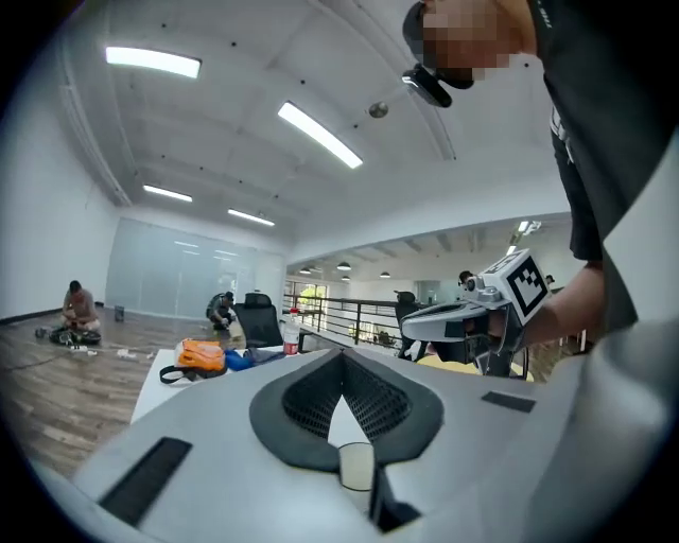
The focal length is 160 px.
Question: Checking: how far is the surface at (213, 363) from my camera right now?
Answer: 38 centimetres

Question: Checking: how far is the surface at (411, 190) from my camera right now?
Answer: 270 centimetres

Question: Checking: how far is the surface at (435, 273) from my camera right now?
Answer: 580 centimetres

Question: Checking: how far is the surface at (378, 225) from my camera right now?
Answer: 315 centimetres

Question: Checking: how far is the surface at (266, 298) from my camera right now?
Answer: 179 centimetres

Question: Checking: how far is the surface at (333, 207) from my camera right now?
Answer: 423 centimetres

